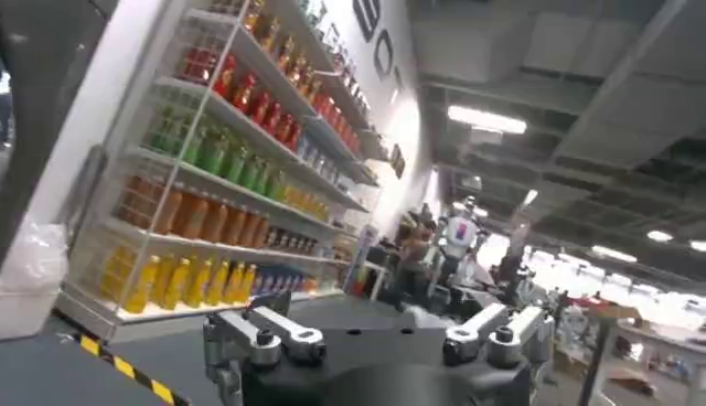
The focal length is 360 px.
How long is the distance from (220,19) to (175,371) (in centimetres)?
150.8

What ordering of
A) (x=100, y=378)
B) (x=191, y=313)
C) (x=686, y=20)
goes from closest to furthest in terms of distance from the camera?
(x=100, y=378) → (x=191, y=313) → (x=686, y=20)

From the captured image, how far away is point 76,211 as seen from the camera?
155.1cm

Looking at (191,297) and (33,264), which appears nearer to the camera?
(33,264)

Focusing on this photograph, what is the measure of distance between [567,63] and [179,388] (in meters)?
4.815

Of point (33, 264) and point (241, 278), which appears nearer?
point (33, 264)

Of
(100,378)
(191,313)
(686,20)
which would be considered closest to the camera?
(100,378)

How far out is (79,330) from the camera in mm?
1497

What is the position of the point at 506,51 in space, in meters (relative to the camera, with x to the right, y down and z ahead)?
(1.844, -1.910, 4.349)

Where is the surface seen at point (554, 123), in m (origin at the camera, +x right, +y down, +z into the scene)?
(2.990, -1.281, 5.370)

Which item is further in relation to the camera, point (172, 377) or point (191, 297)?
point (191, 297)

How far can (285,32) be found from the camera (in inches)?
77.56

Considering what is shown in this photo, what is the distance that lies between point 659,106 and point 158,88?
15.345 ft

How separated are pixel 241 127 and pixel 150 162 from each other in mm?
476

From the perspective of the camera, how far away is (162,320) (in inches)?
68.62

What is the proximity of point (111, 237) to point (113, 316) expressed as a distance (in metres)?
0.333

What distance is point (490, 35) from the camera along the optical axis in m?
4.217

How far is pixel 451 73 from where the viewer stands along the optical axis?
5.203 m

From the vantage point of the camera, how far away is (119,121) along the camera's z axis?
1.584 m

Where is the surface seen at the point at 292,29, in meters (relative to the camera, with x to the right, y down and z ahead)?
(-0.350, -1.001, 2.003)

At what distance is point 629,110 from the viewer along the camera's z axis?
4027 mm

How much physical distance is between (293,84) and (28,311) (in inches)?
63.40

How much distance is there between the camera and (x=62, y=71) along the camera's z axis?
1.988 feet
